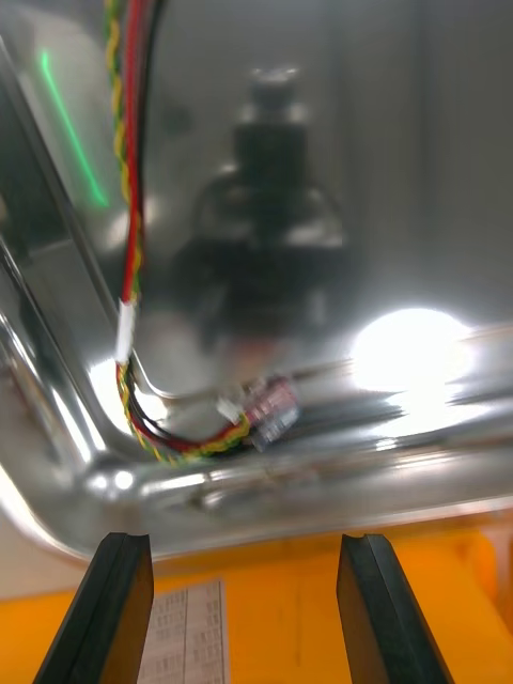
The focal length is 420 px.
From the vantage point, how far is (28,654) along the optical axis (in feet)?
0.584

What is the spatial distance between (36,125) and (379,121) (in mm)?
97

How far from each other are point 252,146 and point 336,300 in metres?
0.053

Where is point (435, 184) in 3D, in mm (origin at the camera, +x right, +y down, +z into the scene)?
(54, -45, 121)

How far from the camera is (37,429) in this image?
0.498ft

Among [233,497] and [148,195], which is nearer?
[148,195]

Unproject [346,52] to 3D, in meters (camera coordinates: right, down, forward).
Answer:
(0.026, -0.075, 0.108)

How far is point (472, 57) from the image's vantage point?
10.7 centimetres

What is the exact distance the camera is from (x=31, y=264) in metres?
0.138

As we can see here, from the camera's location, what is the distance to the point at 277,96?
0.113 metres

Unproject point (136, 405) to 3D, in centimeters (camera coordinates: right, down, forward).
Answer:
(-4.2, 2.4, 16.0)

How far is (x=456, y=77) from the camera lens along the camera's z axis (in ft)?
0.359

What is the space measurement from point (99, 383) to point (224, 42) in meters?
0.116

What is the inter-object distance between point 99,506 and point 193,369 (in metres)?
0.067

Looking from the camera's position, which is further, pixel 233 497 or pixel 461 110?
pixel 233 497

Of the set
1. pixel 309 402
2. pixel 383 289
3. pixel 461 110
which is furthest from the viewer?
pixel 309 402

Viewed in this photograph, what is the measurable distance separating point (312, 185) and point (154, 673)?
17.9 centimetres

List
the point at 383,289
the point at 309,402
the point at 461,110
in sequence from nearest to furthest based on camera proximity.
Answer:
1. the point at 461,110
2. the point at 383,289
3. the point at 309,402

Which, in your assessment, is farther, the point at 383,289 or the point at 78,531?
the point at 78,531

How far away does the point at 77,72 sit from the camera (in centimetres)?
11.3

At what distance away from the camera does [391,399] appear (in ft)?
0.501

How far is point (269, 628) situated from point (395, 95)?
0.183m

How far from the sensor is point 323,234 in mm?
129
